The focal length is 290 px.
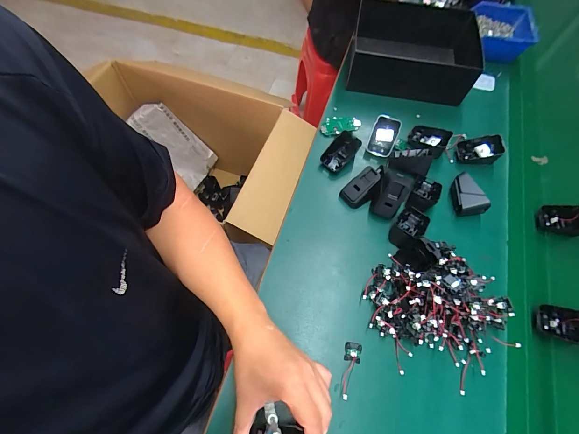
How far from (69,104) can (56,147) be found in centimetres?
4.0

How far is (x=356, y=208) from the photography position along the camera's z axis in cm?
49.5

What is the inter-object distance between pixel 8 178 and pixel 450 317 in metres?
0.479

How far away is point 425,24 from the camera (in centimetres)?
62.1

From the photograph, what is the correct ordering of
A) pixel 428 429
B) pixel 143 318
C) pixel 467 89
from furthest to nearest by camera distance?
pixel 467 89 → pixel 428 429 → pixel 143 318

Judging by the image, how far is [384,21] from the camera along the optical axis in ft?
2.027

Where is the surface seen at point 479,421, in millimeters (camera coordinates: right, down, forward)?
(232, 250, 360)

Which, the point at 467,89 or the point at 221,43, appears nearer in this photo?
the point at 467,89

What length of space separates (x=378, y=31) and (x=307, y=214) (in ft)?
1.508

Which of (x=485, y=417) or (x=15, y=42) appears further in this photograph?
(x=485, y=417)

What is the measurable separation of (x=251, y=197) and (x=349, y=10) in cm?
56.8

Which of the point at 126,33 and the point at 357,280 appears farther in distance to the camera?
the point at 126,33

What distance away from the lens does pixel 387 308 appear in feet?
1.313

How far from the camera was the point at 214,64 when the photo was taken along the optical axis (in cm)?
150.3

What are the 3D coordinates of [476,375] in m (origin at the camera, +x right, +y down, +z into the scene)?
(0.242, 0.205, 0.381)

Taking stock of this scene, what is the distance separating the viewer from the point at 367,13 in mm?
603

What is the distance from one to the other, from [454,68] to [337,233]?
0.368 metres

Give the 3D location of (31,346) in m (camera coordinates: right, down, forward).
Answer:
(-0.188, 0.095, 0.214)

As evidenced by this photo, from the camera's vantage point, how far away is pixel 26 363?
212 millimetres

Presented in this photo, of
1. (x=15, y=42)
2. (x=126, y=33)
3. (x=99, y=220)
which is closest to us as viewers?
(x=15, y=42)

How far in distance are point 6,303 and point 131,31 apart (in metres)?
1.719

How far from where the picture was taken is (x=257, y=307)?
15.12 inches

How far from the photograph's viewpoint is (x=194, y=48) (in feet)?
4.914
